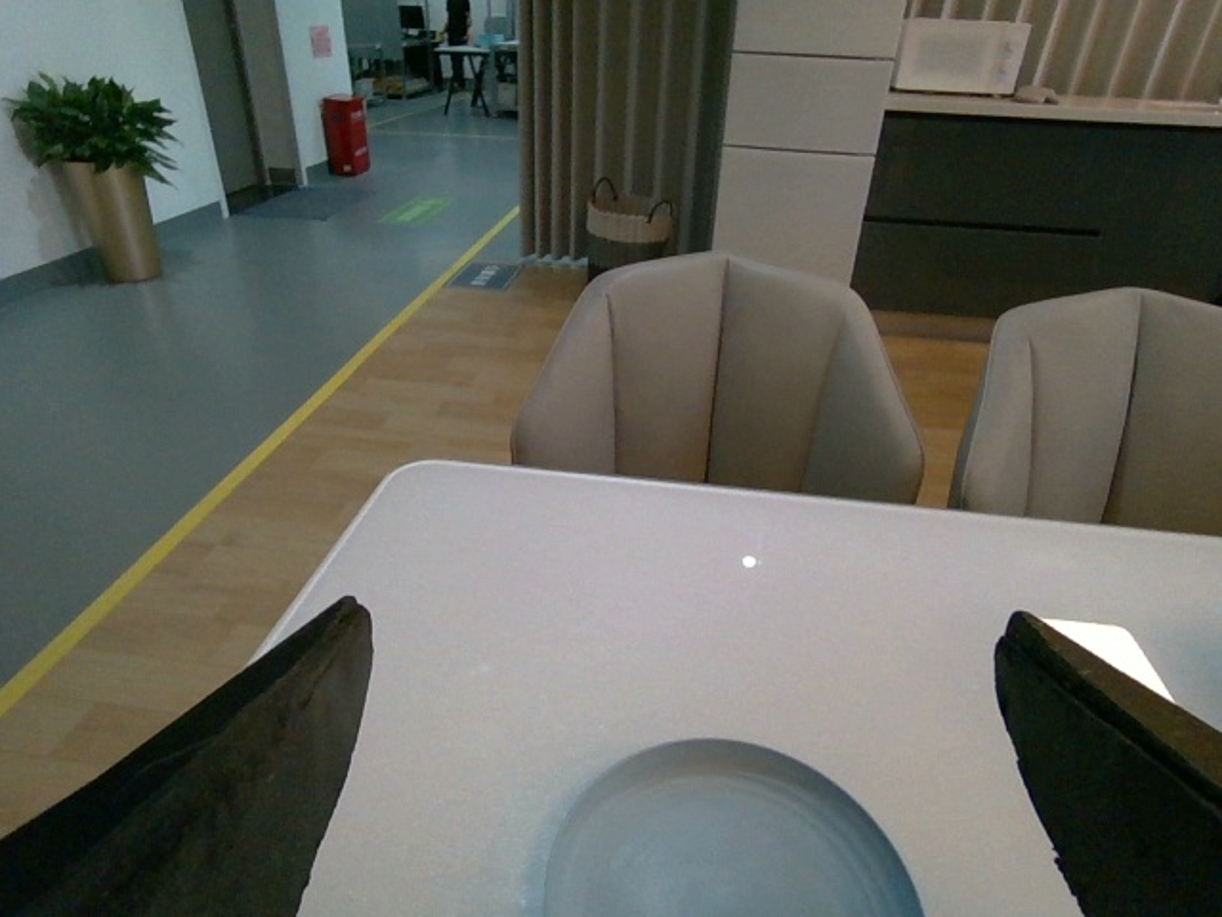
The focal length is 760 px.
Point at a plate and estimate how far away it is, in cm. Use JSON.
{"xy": [736, 841], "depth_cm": 43.8}
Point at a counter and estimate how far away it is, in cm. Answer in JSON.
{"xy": [766, 593], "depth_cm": 66.0}
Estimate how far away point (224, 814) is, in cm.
6.8
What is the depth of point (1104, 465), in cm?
86.2
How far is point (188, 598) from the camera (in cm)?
167.4
